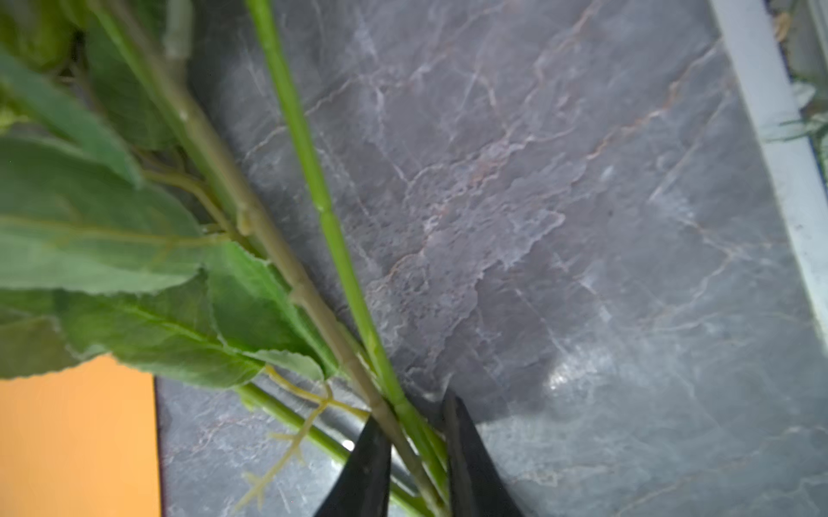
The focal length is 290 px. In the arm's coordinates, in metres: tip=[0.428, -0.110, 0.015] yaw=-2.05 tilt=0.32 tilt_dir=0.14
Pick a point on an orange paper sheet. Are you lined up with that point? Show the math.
Orange paper sheet: pixel (79, 451)
Spot straight below the gripper: (414, 414)
Error right in the picture ≈ -0.161 m
Error up in the picture ≈ -0.045 m
Picture right, in the arm's axes = (cos(yaw), sin(yaw)) = (cos(-2.05), sin(-2.05)) = (-0.461, -0.887)
Picture up, in the arm's axes = (-sin(yaw), cos(yaw)) = (0.887, -0.461)
Move = error right · picture right + error up · picture up = -0.161 · (-0.461, -0.887) + (-0.045) · (0.887, -0.461) = (0.034, 0.164) m
Target = tip + move = (0.428, -0.110) + (0.034, 0.164) = (0.462, 0.054) m
Length of the move = √(0.034² + 0.164²) = 0.167 m
Lined up (within 0.02 m)? 0.167 ≥ 0.02, so no
